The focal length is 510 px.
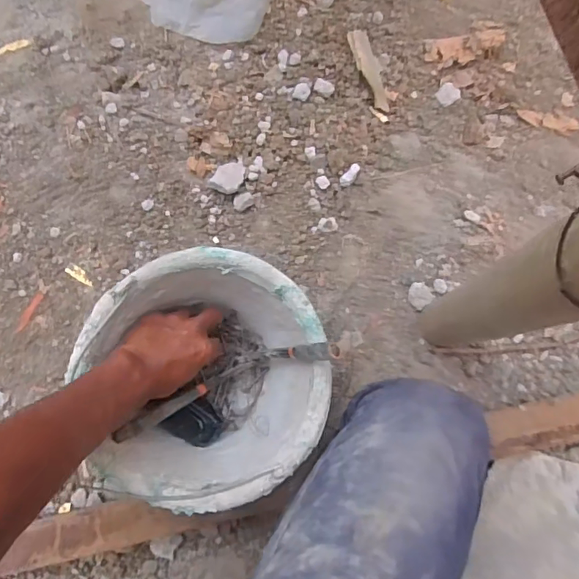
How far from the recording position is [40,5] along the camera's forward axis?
72.3cm

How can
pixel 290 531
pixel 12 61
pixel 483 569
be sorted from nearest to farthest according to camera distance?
pixel 290 531 → pixel 483 569 → pixel 12 61

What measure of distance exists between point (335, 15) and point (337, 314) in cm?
43.1

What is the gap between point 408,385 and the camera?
21.77 inches

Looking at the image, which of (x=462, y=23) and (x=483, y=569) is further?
(x=462, y=23)

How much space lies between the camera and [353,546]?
1.392ft

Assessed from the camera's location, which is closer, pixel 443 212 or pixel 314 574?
pixel 314 574

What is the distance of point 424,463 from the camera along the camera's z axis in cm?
46.8

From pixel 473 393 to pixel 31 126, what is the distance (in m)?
0.705

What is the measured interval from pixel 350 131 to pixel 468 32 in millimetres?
218

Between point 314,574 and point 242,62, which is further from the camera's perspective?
point 242,62

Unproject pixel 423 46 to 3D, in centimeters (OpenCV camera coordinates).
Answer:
(18.9, -34.4, 74.5)

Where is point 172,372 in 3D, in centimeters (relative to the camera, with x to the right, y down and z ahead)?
(-12.3, 8.7, 52.9)

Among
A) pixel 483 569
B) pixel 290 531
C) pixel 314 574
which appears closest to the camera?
pixel 314 574

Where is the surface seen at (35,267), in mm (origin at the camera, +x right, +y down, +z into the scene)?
(-350, -31, 681)

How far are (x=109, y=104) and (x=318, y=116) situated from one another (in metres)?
0.297

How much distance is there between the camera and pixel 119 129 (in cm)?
71.5

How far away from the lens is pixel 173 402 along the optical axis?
56.7 centimetres

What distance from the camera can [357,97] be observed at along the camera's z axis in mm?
732

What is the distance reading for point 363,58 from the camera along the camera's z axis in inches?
28.62

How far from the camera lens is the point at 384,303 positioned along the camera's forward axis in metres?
0.698

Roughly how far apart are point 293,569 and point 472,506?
0.180m

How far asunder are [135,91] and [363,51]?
32.9cm
